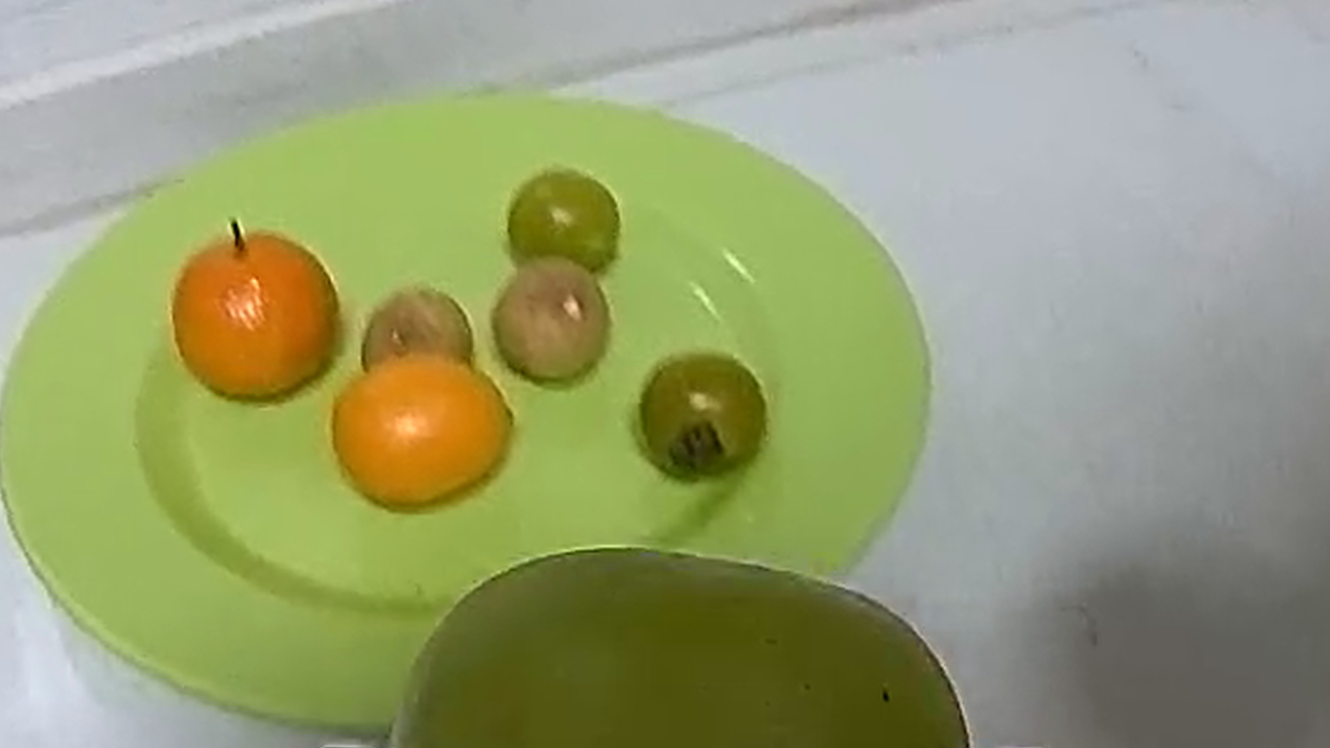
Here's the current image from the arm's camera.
[request] Does the width of the small orange located at (418, 429) exceed 0.079 meters?
a: No b: Yes
[reply] a
[request] So in this shot, is the small orange located at (418, 429) right or left of the green plate located at (199, 525)?
a: right b: left
[reply] a
